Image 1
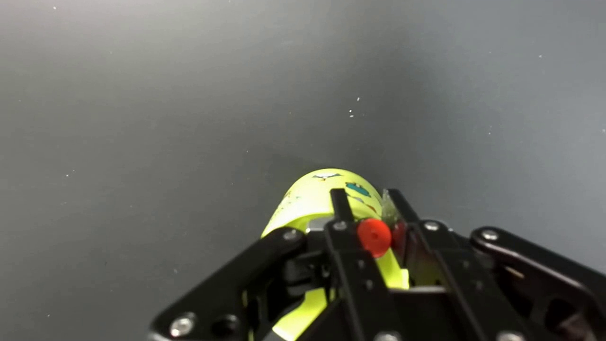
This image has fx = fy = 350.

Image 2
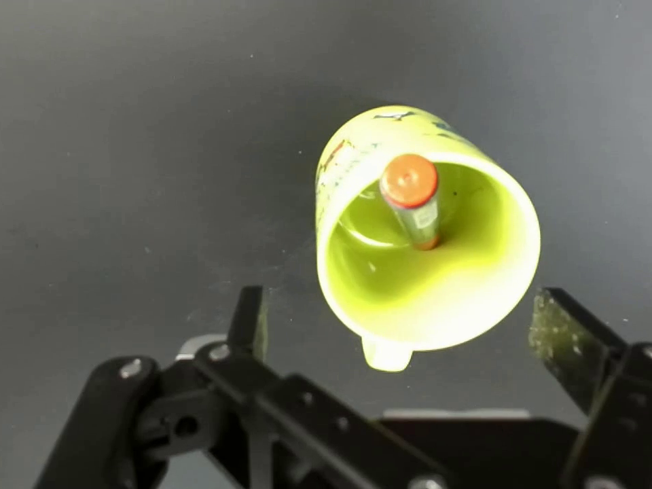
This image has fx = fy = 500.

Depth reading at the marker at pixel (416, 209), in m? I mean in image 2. 0.164 m.
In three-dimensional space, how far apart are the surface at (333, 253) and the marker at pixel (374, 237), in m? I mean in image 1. 0.049 m.
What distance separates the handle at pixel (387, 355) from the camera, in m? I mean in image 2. 0.245 m.
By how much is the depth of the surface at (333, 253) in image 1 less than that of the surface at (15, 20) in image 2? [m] 0.135 m.
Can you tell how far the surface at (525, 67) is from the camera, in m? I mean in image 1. 0.238 m.
